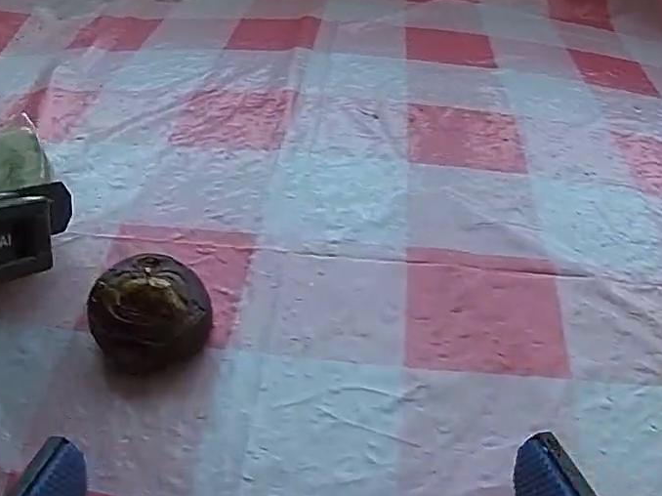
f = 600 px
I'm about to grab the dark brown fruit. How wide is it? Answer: ~38 mm
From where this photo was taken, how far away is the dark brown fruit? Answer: ~177 mm
